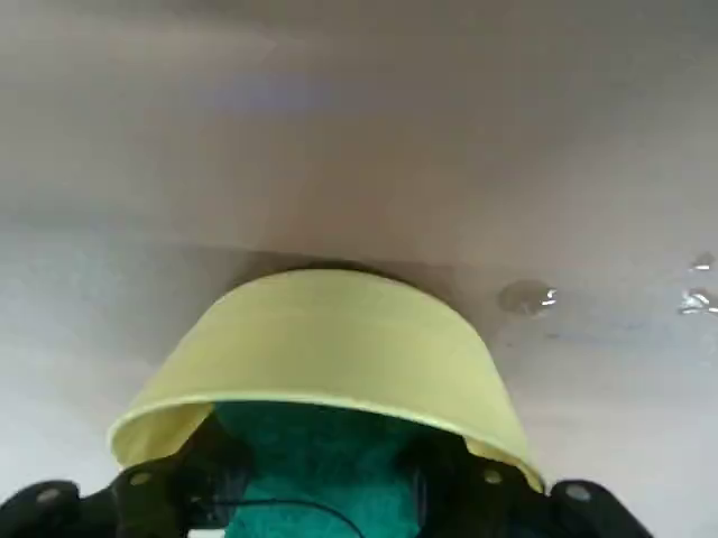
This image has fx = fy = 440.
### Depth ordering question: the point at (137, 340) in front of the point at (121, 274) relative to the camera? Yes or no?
No

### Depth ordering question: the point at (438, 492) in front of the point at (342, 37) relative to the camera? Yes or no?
No

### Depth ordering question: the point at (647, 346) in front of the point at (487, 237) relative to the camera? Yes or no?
No

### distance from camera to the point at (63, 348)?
170 mm

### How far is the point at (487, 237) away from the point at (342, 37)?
58 mm

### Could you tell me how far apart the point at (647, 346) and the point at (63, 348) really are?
211 mm

